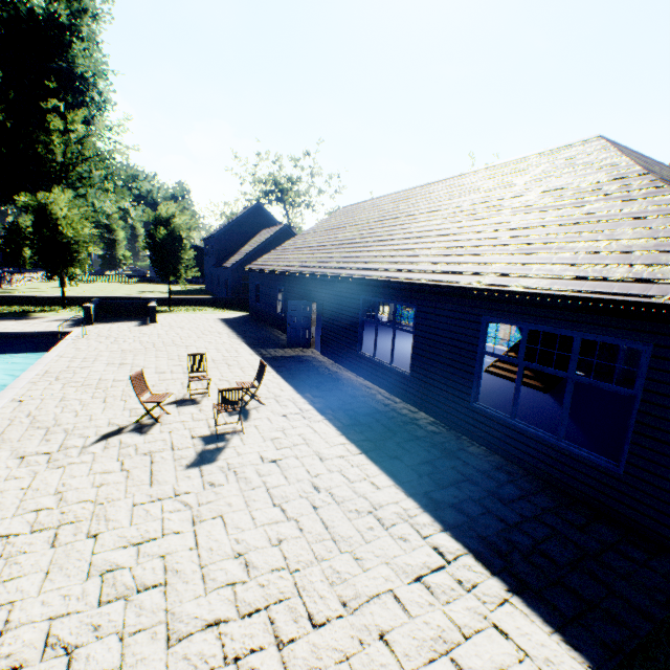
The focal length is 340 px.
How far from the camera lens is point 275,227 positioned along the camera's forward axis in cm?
3456

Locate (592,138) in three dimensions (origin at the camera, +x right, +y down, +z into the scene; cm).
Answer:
(738, -564, 962)

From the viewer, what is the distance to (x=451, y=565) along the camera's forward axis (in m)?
4.32

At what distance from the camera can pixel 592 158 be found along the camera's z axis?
342 inches

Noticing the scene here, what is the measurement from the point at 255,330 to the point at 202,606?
1644cm

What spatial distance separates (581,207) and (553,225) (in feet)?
2.22

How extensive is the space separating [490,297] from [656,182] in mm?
3877

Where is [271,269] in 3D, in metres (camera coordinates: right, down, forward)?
(-3.73, -3.85, 19.73)

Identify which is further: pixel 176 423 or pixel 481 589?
pixel 176 423

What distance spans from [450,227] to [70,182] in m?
49.1

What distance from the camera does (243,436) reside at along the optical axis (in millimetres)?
7328

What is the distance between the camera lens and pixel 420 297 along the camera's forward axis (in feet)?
29.5

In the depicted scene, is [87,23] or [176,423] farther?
[87,23]

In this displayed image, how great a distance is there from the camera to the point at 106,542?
4391 millimetres

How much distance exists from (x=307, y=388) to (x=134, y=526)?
20.1ft

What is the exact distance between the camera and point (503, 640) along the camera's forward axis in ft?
11.4

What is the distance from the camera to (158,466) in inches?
239

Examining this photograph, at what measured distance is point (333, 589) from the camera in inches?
154

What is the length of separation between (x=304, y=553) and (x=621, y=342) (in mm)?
5554

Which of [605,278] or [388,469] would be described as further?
[388,469]

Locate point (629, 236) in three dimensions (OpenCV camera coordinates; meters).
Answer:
(5.09, -1.71, 5.79)

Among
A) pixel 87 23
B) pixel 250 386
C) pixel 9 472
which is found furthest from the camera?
pixel 87 23

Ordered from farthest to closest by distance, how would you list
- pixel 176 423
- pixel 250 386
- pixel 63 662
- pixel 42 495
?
1. pixel 250 386
2. pixel 176 423
3. pixel 42 495
4. pixel 63 662
